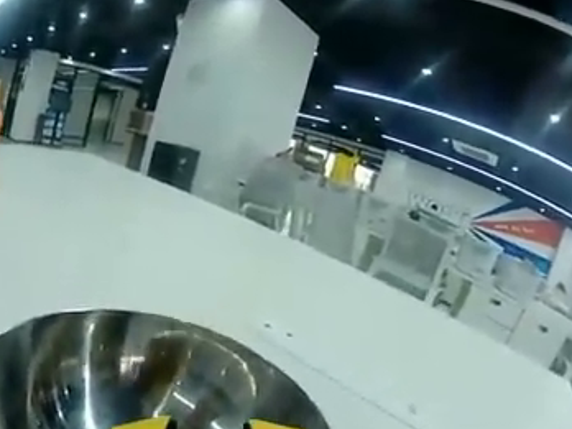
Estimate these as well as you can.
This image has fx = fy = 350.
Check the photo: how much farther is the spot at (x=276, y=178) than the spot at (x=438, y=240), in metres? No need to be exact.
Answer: about 0.5 meters
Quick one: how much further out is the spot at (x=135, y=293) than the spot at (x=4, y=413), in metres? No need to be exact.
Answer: about 0.3 meters
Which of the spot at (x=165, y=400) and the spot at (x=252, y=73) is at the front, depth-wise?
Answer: the spot at (x=165, y=400)
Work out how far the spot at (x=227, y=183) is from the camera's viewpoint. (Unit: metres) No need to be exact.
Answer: about 2.9 meters
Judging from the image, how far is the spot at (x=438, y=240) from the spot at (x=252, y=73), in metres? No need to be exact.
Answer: about 2.1 meters
